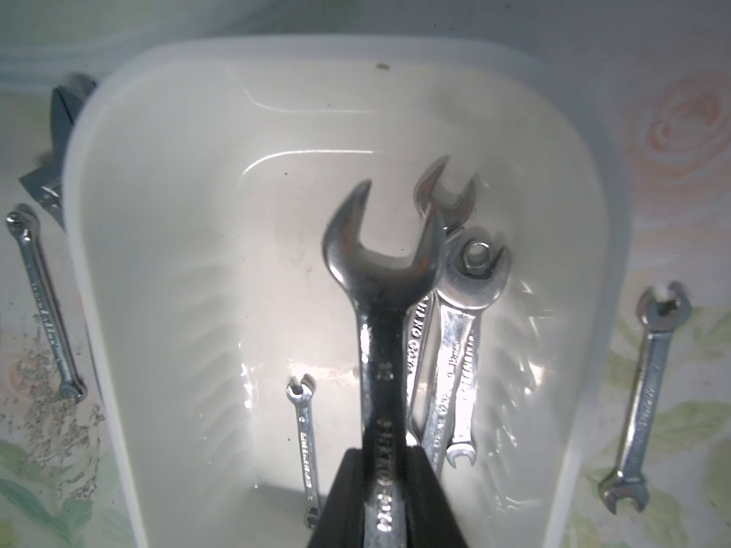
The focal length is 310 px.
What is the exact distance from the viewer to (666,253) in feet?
0.454

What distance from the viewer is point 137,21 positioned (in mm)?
147

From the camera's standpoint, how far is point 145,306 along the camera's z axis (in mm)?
122

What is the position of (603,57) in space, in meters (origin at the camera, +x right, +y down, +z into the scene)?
(0.098, -0.083, 0.125)

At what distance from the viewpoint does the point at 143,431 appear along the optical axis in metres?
0.123

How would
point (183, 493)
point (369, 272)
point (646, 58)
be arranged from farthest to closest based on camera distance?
1. point (183, 493)
2. point (646, 58)
3. point (369, 272)

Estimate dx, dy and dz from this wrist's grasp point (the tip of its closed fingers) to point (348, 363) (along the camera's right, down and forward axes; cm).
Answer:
(-1.2, -0.6, 7.5)

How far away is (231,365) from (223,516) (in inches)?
3.14

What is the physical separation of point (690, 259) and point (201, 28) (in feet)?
0.801

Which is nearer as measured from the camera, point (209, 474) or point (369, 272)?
point (369, 272)

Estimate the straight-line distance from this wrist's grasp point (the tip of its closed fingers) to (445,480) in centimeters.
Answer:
11.5

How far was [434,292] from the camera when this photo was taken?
154mm

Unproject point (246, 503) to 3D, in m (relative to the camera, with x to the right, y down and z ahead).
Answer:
(-0.073, 0.132, 0.189)

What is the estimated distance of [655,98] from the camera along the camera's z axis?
126mm

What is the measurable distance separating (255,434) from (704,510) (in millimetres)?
262

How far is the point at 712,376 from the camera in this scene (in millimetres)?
148

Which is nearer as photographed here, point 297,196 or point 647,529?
point 297,196

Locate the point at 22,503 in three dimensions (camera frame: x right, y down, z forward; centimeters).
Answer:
(-25.8, 16.1, 23.6)

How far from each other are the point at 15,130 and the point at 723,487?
42.1 cm

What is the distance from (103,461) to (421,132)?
0.934ft

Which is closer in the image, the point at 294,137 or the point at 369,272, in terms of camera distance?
the point at 369,272

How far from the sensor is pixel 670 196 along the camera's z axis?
13.3 centimetres

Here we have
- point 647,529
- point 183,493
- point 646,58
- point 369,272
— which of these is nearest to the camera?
point 369,272

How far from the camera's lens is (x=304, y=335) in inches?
6.66

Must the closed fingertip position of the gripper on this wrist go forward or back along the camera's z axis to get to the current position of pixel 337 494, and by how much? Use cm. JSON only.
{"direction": "back", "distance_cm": 2.2}

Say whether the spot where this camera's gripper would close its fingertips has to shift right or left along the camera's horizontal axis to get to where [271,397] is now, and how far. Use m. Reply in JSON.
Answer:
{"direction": "left", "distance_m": 0.058}

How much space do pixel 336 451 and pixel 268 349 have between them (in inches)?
2.75
